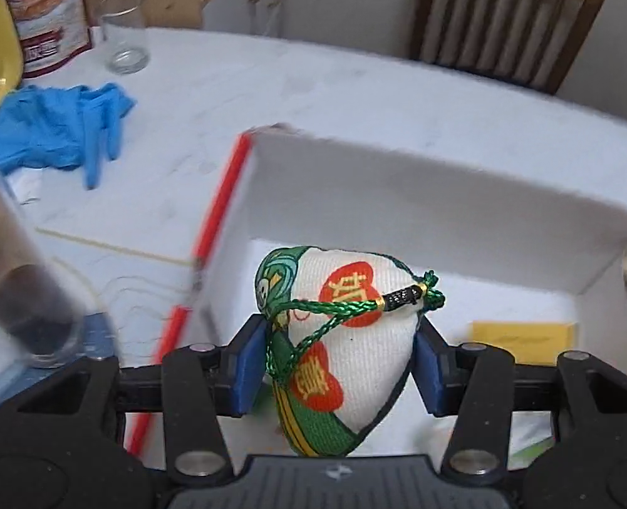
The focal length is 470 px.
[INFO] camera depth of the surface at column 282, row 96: 46 centimeters.
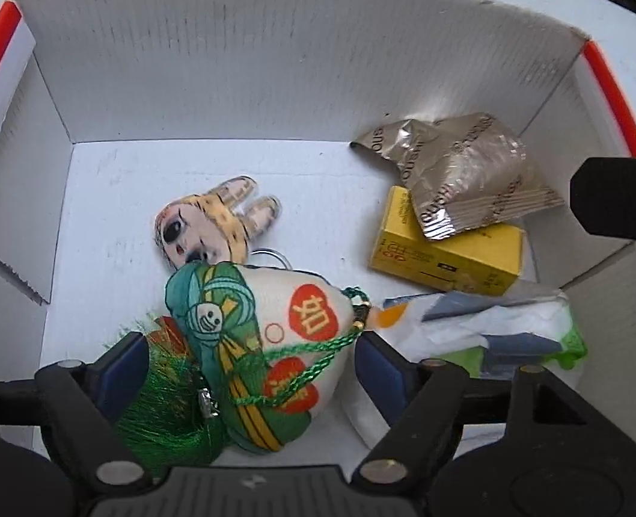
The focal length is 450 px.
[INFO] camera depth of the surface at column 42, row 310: 19 centimeters.
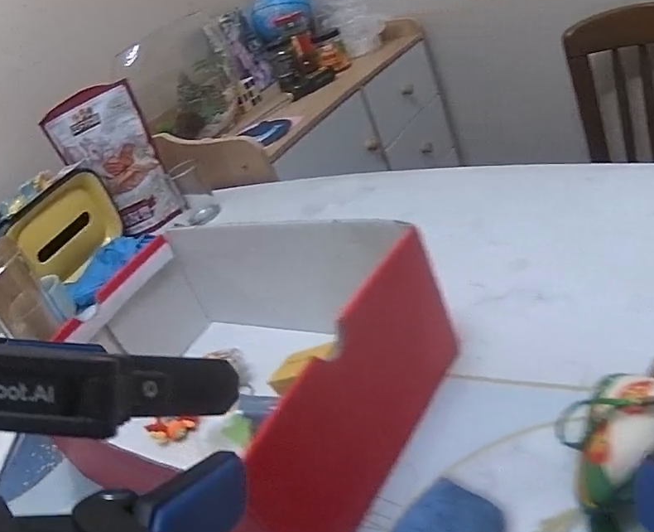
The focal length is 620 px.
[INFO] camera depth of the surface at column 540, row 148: 130 centimeters.
